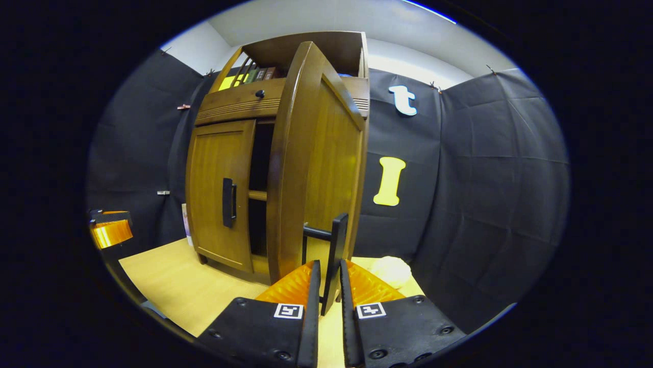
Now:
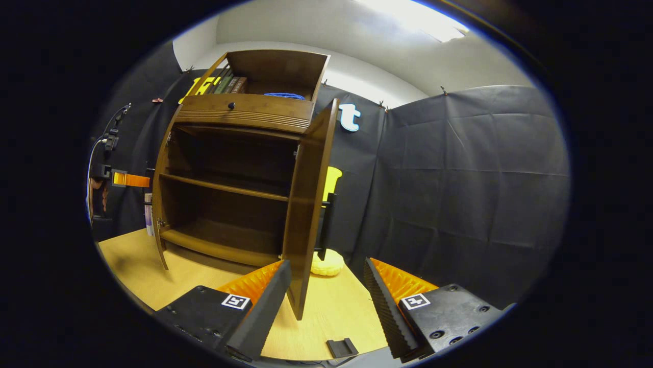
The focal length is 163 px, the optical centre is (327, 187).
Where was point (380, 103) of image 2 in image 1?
[431, 84]
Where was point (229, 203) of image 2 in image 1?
hidden
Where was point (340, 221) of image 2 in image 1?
[405, 219]
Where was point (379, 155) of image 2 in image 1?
[443, 141]
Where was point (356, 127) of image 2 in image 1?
[413, 110]
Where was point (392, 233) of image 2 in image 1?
[461, 233]
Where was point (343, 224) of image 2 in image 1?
[408, 222]
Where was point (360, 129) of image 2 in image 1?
[418, 112]
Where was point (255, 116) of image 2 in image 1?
hidden
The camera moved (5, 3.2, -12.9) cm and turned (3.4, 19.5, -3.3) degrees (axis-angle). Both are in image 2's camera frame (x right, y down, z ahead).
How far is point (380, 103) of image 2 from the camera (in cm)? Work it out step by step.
Same point in image 1: (431, 84)
Lens distortion: too large to triangulate
Estimated depth ~ 123.6 cm
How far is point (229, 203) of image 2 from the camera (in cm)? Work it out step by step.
Same point in image 1: hidden, so can't triangulate
Estimated depth ~ 71.3 cm
